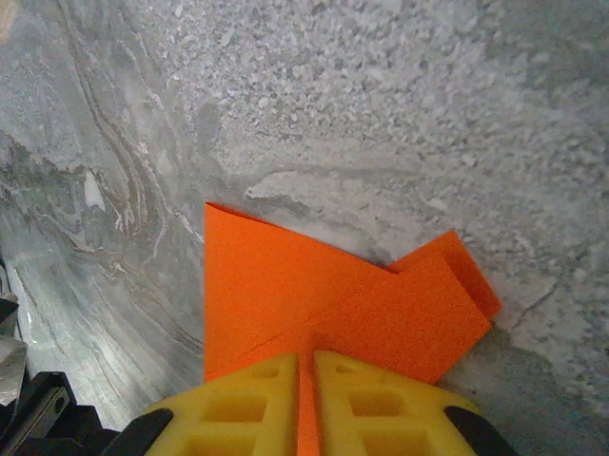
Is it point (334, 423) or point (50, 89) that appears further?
point (50, 89)

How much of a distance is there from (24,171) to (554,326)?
0.962 ft

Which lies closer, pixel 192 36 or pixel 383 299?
pixel 383 299

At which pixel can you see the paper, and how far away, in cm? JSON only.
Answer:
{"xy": [285, 285], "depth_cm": 9.5}

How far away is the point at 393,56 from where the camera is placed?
0.067 meters

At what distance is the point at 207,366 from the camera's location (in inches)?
5.02

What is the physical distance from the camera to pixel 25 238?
0.902 feet

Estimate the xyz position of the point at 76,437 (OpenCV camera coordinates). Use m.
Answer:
(-0.097, 0.089, 0.155)

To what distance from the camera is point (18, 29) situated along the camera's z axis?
193 millimetres

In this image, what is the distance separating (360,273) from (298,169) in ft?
0.091

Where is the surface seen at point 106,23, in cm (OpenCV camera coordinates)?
(-7.2, -7.4, 13.2)

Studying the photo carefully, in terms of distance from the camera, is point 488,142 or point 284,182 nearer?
point 488,142

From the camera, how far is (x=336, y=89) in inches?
2.99

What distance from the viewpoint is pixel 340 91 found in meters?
0.075

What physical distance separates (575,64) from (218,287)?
3.90 inches

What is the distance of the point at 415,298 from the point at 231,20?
7.9 centimetres

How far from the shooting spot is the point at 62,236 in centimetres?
21.4

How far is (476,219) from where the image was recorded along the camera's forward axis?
63 millimetres
